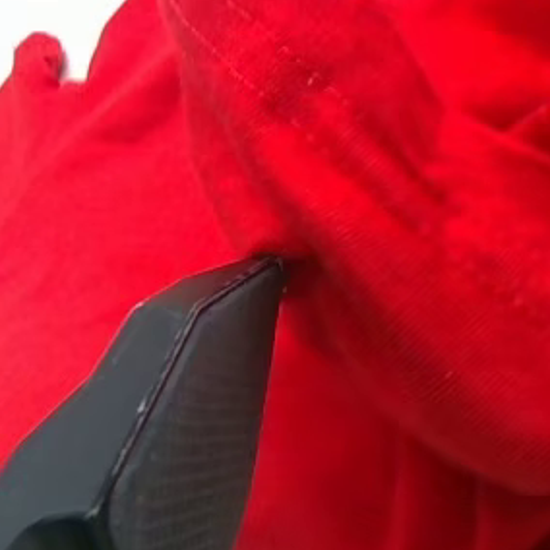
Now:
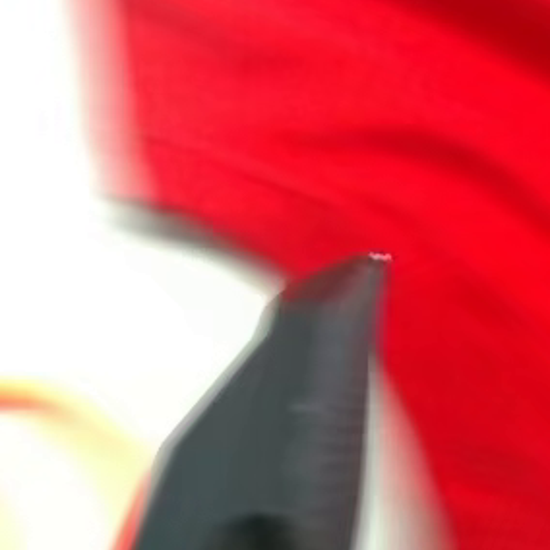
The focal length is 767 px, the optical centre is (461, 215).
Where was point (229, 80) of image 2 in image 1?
hidden
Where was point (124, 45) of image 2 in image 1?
hidden
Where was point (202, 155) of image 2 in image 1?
hidden
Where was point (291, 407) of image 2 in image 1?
on the gripper
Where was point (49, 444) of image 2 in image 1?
out of view
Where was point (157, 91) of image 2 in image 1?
hidden
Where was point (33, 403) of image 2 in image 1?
out of view
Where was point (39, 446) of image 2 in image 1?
out of view
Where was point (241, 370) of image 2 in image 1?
on the gripper
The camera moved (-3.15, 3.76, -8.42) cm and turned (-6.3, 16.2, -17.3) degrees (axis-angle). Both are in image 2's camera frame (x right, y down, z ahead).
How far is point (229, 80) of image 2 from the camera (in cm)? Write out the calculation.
In image 1: hidden, so can't triangulate
Depth by eye ≈ 22.1 cm
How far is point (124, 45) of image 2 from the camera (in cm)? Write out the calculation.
In image 1: hidden, so can't triangulate
Depth by eye ≈ 23.7 cm
